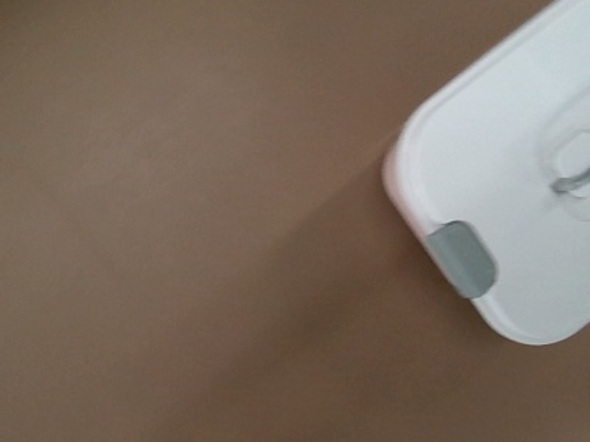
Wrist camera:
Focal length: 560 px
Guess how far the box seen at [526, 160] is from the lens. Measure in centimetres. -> The box seen at [526, 160] sits about 45.4 centimetres away.
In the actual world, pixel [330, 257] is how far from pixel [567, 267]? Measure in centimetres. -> Close to 22.5 centimetres.
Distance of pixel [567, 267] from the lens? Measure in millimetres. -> It's about 462 millimetres away.
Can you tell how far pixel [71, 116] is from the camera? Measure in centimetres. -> I'd say 53.9 centimetres.
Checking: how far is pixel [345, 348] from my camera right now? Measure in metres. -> Around 0.585 metres.
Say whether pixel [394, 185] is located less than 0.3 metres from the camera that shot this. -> No
